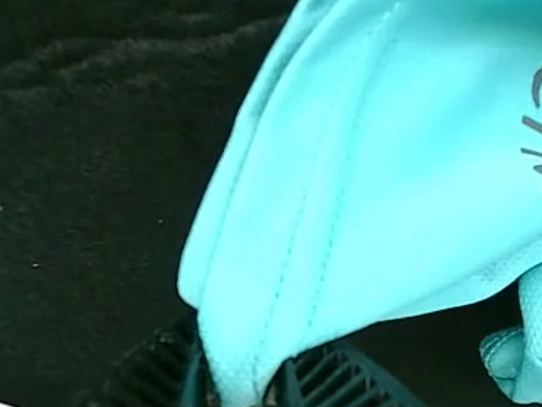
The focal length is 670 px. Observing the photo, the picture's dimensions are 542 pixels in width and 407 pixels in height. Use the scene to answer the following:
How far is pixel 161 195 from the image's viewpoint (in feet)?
0.585

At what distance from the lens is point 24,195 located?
0.583 ft

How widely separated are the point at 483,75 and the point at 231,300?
0.239 ft

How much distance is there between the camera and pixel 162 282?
0.189 meters

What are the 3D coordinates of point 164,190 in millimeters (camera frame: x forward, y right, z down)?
(178, -28, -3)

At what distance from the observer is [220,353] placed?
0.121 metres

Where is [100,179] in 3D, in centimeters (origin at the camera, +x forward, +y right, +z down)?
(17.6, -4.4, -0.6)

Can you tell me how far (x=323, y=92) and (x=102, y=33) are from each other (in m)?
0.061

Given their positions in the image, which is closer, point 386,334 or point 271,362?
point 271,362

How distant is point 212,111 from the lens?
169 millimetres

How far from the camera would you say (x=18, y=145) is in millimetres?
173

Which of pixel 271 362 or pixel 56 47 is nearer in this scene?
pixel 271 362

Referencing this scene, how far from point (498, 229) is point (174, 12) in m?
0.089

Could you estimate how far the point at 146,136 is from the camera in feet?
0.563

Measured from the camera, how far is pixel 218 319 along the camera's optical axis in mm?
122

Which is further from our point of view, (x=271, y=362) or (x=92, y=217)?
(x=92, y=217)

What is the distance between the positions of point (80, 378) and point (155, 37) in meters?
0.103

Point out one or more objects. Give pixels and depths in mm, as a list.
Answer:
- teal shirt [407,102]: 138 mm
